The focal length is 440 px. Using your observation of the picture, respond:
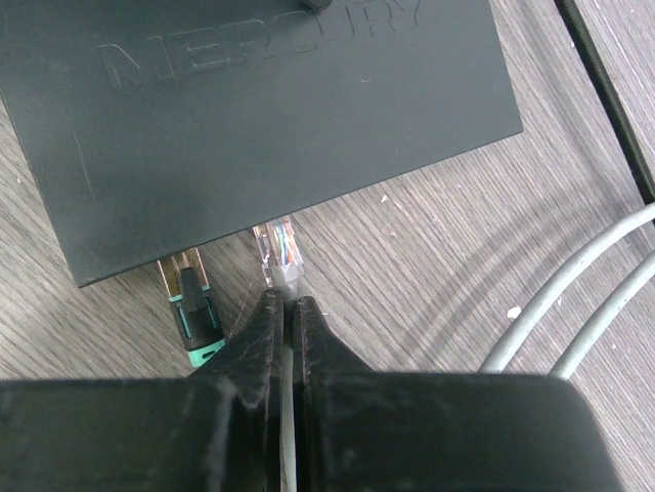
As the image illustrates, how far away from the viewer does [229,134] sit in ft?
0.397

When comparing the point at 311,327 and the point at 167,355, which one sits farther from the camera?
the point at 167,355

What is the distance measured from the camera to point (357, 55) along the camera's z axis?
138mm

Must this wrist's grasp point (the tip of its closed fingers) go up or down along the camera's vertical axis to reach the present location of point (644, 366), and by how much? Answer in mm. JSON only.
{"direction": "down", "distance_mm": 42}

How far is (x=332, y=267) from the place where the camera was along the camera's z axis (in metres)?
0.161

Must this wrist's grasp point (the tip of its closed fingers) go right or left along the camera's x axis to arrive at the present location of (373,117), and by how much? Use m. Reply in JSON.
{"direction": "right", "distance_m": 0.027}

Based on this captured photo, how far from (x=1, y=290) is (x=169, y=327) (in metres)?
0.047

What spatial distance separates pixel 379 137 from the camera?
142 millimetres

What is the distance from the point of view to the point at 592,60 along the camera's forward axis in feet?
0.617

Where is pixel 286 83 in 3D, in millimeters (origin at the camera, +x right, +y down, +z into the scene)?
(-12, -47, 128)

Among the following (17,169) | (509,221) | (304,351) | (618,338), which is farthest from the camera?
(618,338)

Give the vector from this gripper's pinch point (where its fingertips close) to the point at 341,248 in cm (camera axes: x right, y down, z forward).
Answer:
(1.8, -1.9, 1.4)

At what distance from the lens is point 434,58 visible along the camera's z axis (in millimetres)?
151

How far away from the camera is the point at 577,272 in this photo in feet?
0.555

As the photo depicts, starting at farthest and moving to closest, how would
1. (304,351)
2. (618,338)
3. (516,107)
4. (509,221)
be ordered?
(618,338)
(509,221)
(516,107)
(304,351)

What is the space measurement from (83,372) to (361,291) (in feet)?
0.316

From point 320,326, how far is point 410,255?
76 mm

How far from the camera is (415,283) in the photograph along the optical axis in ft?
0.580

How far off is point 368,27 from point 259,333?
0.101 meters

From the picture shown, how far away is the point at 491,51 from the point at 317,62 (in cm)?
6.9

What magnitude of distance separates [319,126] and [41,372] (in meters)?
0.108

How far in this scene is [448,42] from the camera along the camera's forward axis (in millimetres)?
153

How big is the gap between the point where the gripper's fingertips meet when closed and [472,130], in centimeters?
8.8

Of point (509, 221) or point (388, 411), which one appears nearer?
point (388, 411)

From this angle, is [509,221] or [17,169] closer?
[17,169]

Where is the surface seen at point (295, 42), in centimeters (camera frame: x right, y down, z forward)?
(-1.0, -6.0, 13.0)

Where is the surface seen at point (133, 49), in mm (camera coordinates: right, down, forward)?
(-50, -51, 111)
